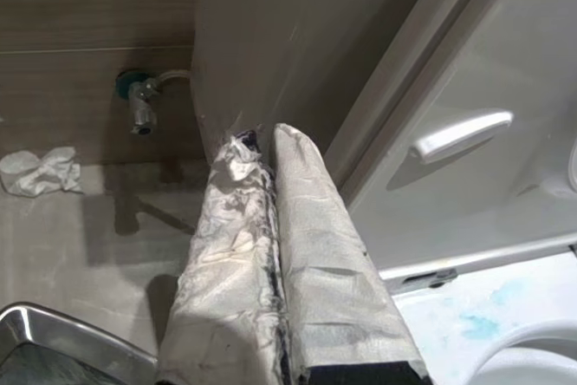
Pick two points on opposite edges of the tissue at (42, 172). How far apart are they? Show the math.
Physical size: about 11.2 cm
Endpoints: (0, 176), (79, 169)
Size in pixels = sqrt((79 - 0)^2 + (176 - 169)^2) = 79 px
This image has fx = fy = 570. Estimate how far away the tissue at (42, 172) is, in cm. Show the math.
Distance = focal length * physical size / size in pixels = 570 * 11.2 / 79 = 80.8 cm
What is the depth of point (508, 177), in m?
0.30
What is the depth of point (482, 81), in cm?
22.2
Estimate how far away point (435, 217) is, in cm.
31.3
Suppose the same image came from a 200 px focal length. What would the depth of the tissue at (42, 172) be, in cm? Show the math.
Distance = focal length * physical size / size in pixels = 200 * 11.2 / 79 = 28.4 cm
